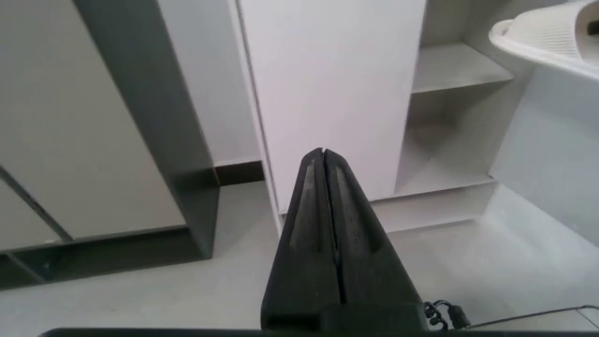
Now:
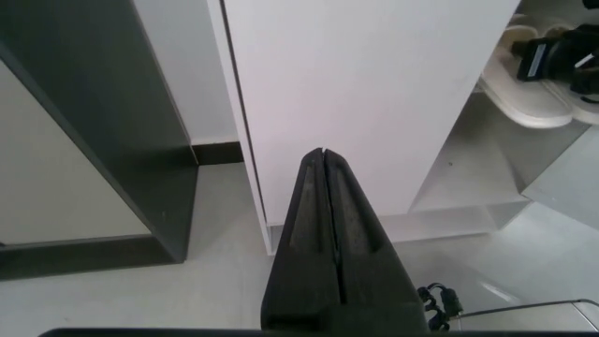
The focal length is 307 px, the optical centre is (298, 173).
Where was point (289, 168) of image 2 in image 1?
[292, 154]
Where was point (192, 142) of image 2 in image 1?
[215, 164]
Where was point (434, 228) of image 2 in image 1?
[425, 217]
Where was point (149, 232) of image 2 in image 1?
[186, 226]
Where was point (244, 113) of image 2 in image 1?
[257, 109]
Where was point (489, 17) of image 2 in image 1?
[407, 28]
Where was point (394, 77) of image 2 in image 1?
[356, 73]
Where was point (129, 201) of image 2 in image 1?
[172, 192]
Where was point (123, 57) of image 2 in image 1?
[168, 90]
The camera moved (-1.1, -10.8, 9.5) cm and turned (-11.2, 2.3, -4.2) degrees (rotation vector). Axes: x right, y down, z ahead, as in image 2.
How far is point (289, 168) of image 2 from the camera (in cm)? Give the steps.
Match in image 1: (292, 154)
Lens distortion: small
With the camera's turn undone = (292, 154) rotated by (11.2, -2.3, 4.2) degrees = (283, 91)
Shift in y = 91 - 168 = -77 px
Pixels from centre = 91 - 173 = -82 px
Depth = (focal length · move down - pixels from centre · move ahead) / shift = (307 · (-10.8) - (-82) · 9.5) / (-77) = (-3315.6 - (-779)) / (-77) = -2536.6 / (-77) = 32.9 cm
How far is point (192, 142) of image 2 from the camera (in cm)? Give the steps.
Match in image 1: (215, 164)
Lens distortion: small
With the camera's turn undone = (215, 164) rotated by (11.2, -2.3, 4.2) degrees = (202, 96)
Shift in y = 96 - 142 = -46 px
Pixels from centre = 96 - 173 = -77 px
Depth = (focal length · move down - pixels from centre · move ahead) / shift = (307 · (-10.8) - (-77) · 9.5) / (-46) = (-3315.6 - (-731.5)) / (-46) = -2584.1 / (-46) = 56.2 cm
